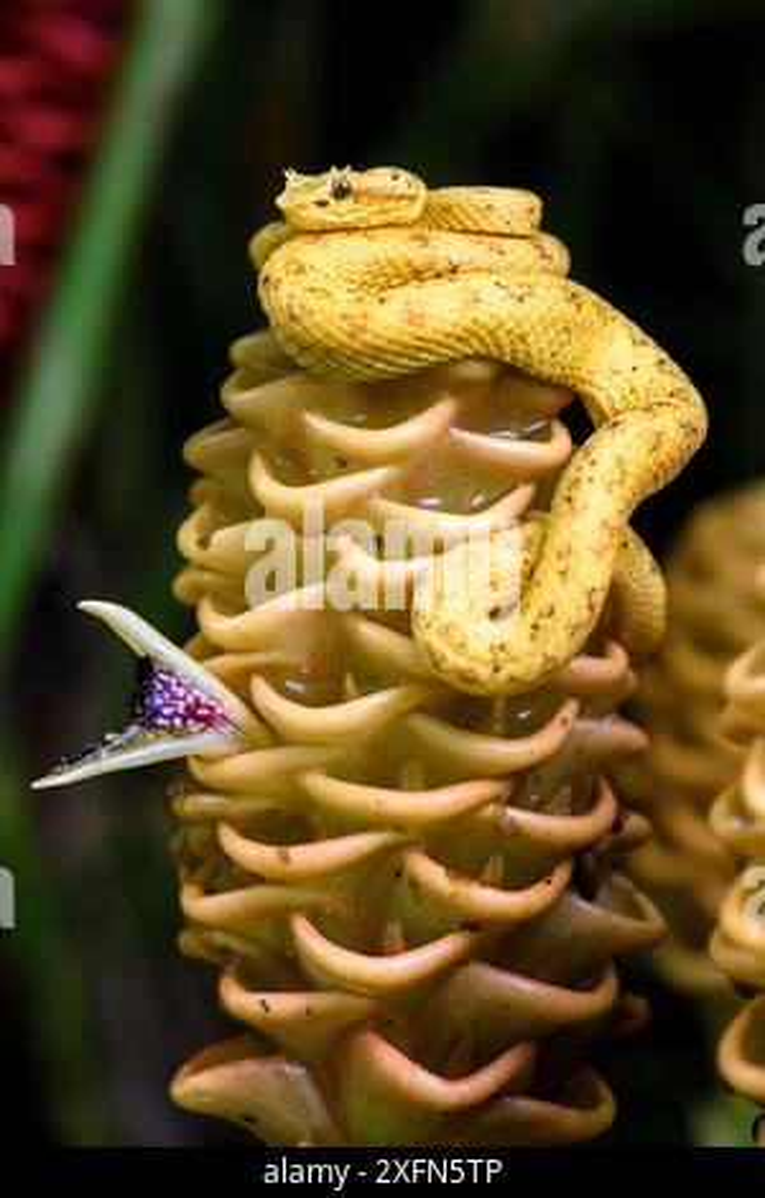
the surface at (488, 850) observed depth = 520 millimeters.
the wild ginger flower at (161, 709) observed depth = 524 millimeters.
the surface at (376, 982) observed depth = 511 millimeters.
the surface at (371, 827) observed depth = 514 millimeters.
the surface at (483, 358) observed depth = 521 millimeters.
